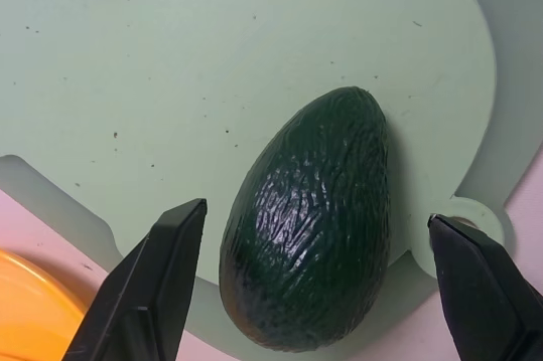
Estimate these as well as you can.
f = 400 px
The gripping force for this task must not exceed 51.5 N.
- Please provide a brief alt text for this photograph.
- A dark avocado rests on a pale cutting board between two black gripper fingers.
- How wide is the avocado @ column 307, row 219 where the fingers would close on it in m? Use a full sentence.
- The avocado @ column 307, row 219 has a width of 0.055 m.
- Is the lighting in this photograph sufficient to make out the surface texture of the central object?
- Yes, the lighting is sufficient, and reflections reveal the wrinkled texture of the object's surface.
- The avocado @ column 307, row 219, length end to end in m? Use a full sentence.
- Judging from the image, the avocado @ column 307, row 219 is about 0.086 m long.
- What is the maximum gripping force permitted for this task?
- The maximum permitted gripping force is 51.5 N.
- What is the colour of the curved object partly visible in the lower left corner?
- The curved object in the lower left corner is orange.
